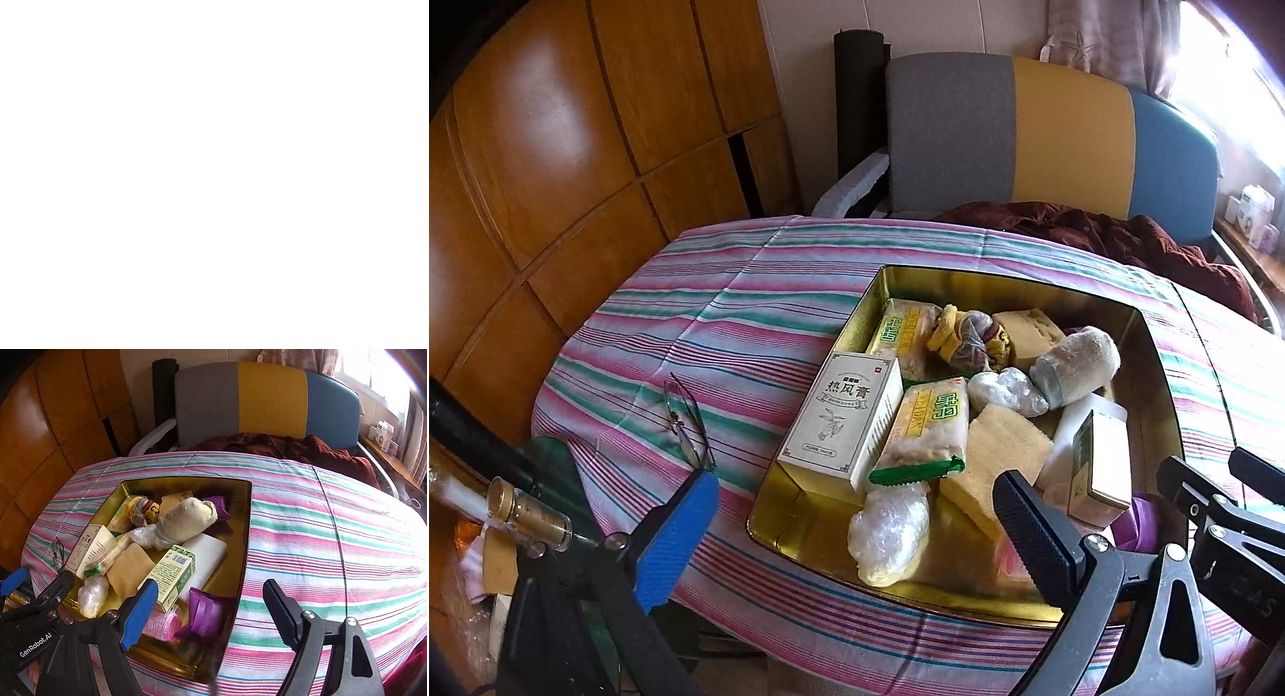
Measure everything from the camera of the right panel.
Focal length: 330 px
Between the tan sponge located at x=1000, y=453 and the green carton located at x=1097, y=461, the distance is 6.1 centimetres.
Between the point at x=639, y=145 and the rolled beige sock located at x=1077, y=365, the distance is 95.2 centimetres.
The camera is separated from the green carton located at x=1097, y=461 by 13.8 centimetres.
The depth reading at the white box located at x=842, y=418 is 20.0 centimetres.
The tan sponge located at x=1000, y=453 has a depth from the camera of 17.9 centimetres.
